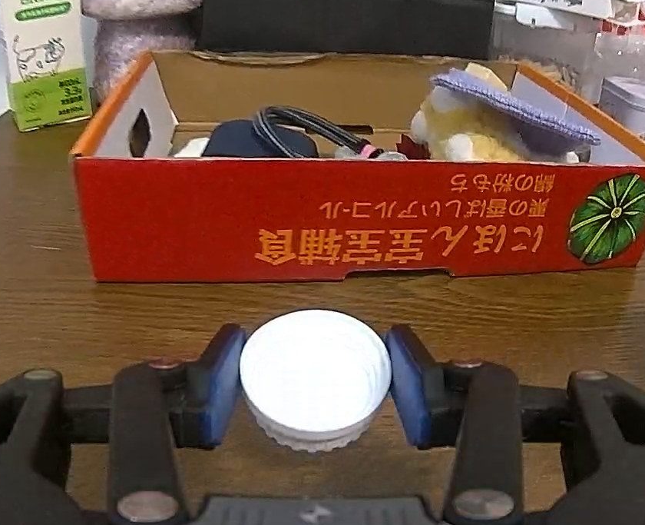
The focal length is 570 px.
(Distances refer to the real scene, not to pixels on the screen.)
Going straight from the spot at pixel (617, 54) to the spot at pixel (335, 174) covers 43.8 centimetres.
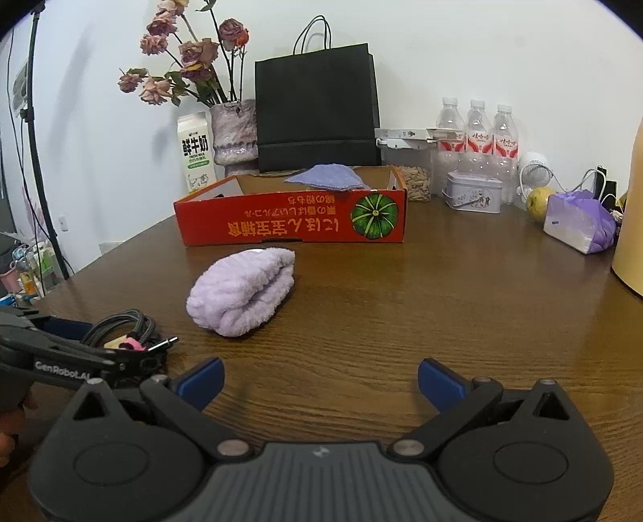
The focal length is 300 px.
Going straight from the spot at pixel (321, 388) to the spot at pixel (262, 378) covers 4.1 centimetres.
